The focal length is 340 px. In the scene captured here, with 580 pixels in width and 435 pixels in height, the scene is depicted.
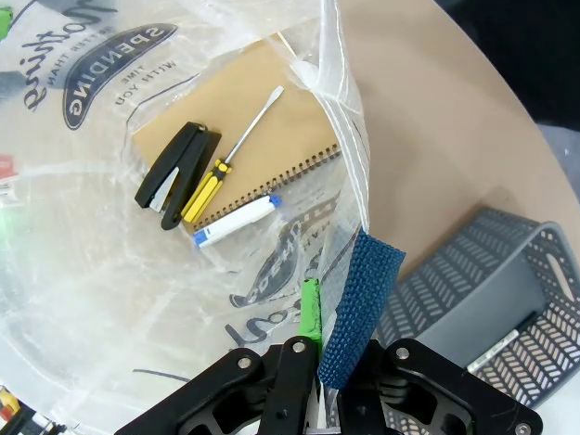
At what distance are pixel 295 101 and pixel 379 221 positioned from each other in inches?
6.47

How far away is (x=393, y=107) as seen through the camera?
0.343 metres

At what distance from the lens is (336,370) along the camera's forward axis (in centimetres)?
9.0

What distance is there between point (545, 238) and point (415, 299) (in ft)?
0.504

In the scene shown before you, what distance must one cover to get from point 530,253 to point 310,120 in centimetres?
31.2

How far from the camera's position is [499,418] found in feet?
0.197

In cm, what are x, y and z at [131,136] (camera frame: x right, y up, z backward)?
(-17.8, 9.2, -34.0)

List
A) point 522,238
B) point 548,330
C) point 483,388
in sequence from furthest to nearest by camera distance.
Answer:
point 548,330, point 522,238, point 483,388

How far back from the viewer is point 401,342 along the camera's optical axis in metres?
0.098

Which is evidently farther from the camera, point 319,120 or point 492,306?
point 492,306

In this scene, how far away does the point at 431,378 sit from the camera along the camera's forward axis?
81mm

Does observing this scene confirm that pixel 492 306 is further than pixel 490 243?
Yes

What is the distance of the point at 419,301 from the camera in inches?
12.51

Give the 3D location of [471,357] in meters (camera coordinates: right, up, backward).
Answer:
(0.264, -0.201, -0.405)

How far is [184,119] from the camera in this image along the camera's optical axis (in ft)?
1.074

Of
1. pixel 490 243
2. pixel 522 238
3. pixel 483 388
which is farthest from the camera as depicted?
pixel 490 243

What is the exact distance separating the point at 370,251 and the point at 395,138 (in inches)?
11.38

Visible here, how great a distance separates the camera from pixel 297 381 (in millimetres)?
88

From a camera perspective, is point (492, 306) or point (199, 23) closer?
point (199, 23)

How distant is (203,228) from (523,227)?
1.050ft

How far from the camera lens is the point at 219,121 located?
0.325 metres

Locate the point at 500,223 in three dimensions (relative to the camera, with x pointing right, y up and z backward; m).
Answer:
(0.221, -0.005, -0.303)

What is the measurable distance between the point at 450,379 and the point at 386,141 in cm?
30.9
